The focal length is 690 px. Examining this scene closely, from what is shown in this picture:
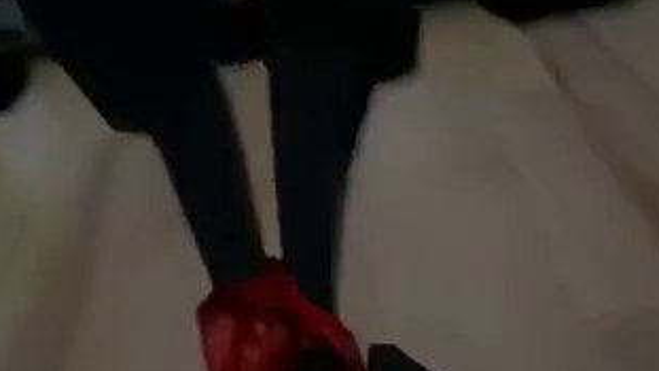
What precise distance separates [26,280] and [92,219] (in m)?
0.052

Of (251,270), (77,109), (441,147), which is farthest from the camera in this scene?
(77,109)

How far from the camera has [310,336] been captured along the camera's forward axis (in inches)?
4.30

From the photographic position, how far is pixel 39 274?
320 mm

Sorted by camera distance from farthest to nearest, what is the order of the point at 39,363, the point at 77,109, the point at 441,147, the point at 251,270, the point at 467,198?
the point at 77,109 > the point at 441,147 > the point at 467,198 > the point at 39,363 > the point at 251,270

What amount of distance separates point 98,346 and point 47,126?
0.238 meters

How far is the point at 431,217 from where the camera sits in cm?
32.7

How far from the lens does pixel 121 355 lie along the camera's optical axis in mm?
267

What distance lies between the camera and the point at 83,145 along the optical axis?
1.420 ft

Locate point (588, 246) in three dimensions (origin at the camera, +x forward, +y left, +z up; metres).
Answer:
(0.296, -0.110, -0.027)

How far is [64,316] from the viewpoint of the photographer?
0.958 ft

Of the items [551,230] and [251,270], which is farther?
[551,230]

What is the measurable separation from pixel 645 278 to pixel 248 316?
0.706ft

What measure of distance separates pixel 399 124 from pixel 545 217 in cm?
12.0

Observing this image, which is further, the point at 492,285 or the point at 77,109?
the point at 77,109

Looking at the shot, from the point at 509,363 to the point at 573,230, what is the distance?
88mm

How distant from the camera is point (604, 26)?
0.500 m

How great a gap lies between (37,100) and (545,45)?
36.2 cm

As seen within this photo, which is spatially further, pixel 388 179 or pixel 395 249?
pixel 388 179

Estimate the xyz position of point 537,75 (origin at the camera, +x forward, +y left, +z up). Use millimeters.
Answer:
(446, -130, 68)

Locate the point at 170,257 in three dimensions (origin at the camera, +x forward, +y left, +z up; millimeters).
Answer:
(321, 76, -34)

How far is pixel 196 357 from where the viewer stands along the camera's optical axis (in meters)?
0.263

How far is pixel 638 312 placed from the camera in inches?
10.25
